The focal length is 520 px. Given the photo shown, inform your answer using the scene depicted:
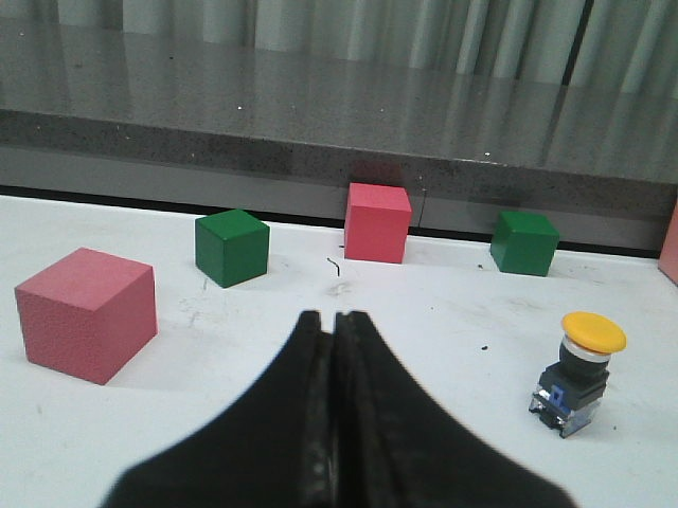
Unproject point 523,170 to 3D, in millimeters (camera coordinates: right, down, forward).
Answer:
(196, -64, 556)

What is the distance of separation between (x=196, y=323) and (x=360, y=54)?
0.859 meters

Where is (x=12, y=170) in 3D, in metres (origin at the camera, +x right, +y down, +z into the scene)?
(-0.356, -0.065, 0.569)

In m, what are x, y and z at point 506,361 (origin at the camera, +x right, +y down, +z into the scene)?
(0.131, 0.103, 0.410)

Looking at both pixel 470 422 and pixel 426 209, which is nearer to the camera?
pixel 470 422

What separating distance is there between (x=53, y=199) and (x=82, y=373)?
0.314 meters

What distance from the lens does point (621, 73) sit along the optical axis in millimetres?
1147

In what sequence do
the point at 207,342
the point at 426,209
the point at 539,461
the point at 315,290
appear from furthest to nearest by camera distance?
the point at 426,209
the point at 315,290
the point at 207,342
the point at 539,461

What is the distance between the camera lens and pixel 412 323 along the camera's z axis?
0.440m

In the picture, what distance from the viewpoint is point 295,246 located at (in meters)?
0.541

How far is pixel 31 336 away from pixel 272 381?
31.5 cm

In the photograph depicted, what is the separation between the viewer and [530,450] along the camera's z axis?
332 millimetres

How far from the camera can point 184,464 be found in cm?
6.1

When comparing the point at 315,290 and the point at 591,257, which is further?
the point at 591,257

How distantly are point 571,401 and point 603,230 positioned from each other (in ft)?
1.058

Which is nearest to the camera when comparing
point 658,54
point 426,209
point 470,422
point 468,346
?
point 470,422

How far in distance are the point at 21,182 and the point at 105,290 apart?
12.95 inches

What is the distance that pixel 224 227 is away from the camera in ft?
1.488

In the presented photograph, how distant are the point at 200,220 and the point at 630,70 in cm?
106.6

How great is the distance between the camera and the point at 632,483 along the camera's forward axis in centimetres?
31.8

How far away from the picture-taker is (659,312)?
0.502m

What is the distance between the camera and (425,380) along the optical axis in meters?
0.378

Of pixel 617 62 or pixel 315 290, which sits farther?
pixel 617 62
